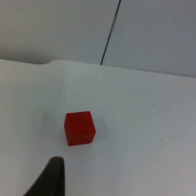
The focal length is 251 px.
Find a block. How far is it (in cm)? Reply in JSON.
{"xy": [80, 128], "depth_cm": 47.8}
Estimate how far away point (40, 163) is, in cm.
47.8
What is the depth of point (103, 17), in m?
0.538
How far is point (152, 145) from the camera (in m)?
0.534
